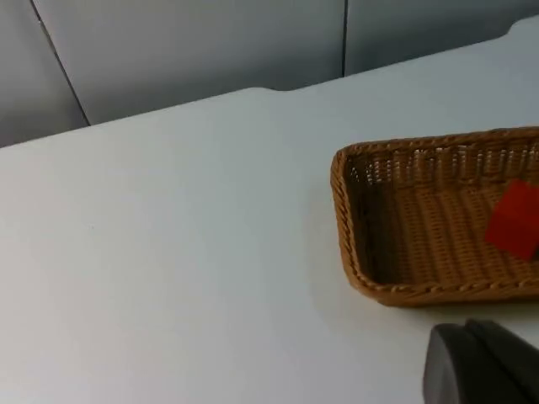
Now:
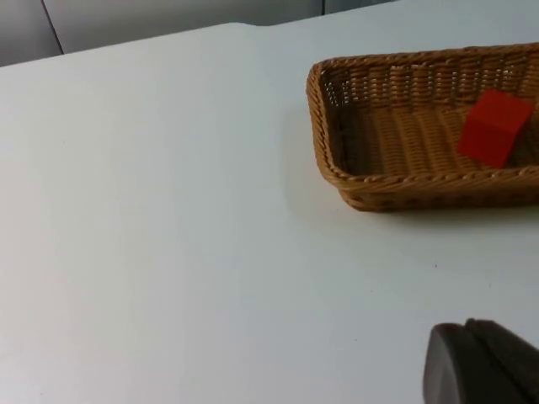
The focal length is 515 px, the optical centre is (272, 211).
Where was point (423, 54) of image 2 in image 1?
[447, 138]
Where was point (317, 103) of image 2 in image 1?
[342, 196]
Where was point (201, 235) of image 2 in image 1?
[230, 335]
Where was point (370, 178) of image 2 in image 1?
[397, 288]
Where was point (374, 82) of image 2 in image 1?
[398, 165]
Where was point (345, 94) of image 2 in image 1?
[369, 177]
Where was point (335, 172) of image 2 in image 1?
[362, 281]
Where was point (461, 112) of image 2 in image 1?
[487, 193]
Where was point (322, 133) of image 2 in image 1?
[347, 232]
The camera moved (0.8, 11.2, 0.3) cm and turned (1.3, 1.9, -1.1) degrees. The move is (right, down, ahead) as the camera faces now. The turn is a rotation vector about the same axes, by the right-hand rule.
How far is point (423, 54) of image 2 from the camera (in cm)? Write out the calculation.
In image 1: (447, 138)
Lens distortion: small
Corrected for the turn = (447, 138) rotated by (-1.3, -1.9, 1.1) degrees = (429, 154)
Disparity in y = 154 - 54 = 100 px
Pixels from centre = 154 - 211 = -57 px
Depth = (focal length * move down - pixels from centre * move ahead) / disparity = (515 * 11.2 - (-57) * 0.3) / 100 = (5768 - (-17.1)) / 100 = 5785.1 / 100 = 57.9 cm
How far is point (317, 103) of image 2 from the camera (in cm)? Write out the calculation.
In image 1: (342, 196)
Lens distortion: small
Corrected for the turn = (342, 196) rotated by (-1.3, -1.9, 1.1) degrees = (325, 209)
Disparity in y = 209 - 103 = 106 px
Pixels from centre = 209 - 211 = -2 px
Depth = (focal length * move down - pixels from centre * move ahead) / disparity = (515 * 11.2 - (-2) * 0.3) / 106 = (5768 - (-0.6)) / 106 = 5768.6 / 106 = 54.4 cm
